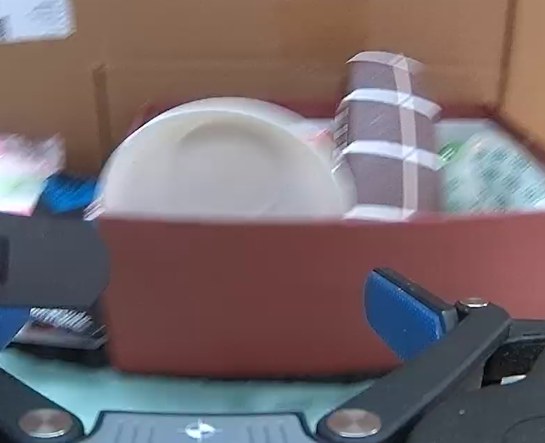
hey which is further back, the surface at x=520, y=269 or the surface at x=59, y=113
The surface at x=59, y=113.

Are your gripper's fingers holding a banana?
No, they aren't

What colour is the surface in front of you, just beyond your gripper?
Pale blue-green

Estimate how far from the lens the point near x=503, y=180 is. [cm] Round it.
30 centimeters.

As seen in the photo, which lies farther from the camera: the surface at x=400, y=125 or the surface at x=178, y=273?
The surface at x=400, y=125.

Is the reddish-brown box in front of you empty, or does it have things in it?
The reddish-brown box has several things in it.

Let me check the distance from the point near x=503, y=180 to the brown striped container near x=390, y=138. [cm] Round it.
9 centimeters.

